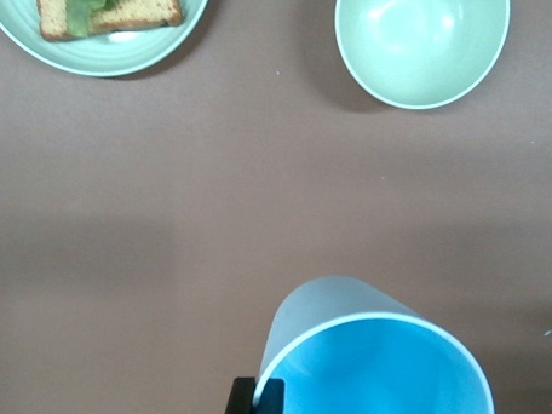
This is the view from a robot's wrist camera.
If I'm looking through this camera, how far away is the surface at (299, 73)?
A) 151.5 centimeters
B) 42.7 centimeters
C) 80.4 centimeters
B)
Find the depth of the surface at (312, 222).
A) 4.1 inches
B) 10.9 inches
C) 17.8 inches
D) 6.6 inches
C)
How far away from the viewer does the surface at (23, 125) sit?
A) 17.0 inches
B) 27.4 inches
A)
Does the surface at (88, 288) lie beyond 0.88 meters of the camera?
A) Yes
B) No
B)
